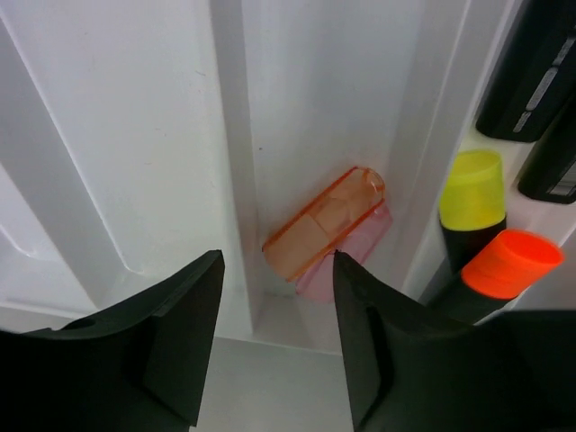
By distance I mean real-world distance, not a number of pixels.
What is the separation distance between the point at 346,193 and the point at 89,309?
18.8cm

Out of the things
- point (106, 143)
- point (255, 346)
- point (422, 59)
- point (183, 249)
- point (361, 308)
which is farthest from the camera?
point (255, 346)

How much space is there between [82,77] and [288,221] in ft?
0.386

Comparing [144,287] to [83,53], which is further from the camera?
[144,287]

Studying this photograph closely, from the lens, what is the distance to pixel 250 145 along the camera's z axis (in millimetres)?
163

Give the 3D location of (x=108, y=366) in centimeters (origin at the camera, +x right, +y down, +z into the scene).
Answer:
(-3.2, 2.6, 6.1)

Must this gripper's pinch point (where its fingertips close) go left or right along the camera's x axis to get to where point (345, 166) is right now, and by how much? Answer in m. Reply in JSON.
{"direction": "right", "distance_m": 0.031}

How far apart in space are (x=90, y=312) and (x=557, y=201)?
26.8cm

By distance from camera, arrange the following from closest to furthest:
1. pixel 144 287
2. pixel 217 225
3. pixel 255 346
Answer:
pixel 217 225
pixel 144 287
pixel 255 346

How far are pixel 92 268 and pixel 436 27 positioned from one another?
8.69 inches

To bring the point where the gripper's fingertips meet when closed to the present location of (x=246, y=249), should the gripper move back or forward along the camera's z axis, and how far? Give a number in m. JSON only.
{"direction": "forward", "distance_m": 0.033}

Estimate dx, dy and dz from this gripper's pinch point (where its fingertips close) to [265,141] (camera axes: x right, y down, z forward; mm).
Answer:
(-5, -53, 12)

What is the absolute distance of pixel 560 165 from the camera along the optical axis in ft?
0.436

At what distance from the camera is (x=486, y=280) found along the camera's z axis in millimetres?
155

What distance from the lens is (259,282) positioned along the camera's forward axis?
223 millimetres

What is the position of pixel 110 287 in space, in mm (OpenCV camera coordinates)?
(-123, 48, 237)

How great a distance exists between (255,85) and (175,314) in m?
0.096

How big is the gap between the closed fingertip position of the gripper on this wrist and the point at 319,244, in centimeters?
4.1

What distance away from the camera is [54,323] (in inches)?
11.08

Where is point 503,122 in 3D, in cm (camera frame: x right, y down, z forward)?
(7.7, -3.4, 12.7)

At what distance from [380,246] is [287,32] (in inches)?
4.58

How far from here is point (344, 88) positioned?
13.9 cm

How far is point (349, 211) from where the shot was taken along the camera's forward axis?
16.7cm

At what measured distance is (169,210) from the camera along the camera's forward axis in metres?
0.204

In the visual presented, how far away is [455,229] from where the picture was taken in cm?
16.0

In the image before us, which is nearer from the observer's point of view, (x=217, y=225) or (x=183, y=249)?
(x=217, y=225)
